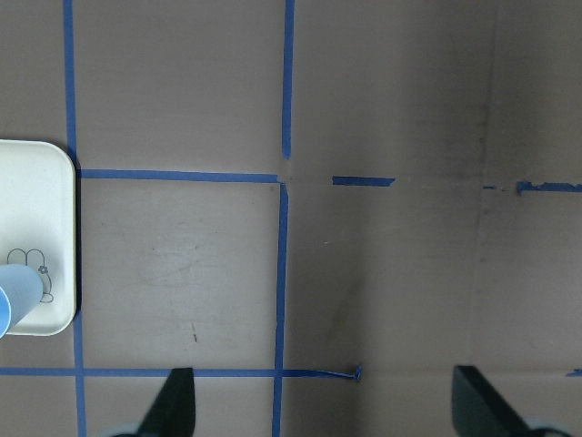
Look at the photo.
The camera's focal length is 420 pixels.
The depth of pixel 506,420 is 11 centimetres.
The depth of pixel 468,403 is 13 centimetres.
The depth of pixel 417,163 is 50 centimetres.
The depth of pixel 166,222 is 49 centimetres.
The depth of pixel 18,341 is 50 centimetres.
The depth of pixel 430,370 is 53 centimetres.
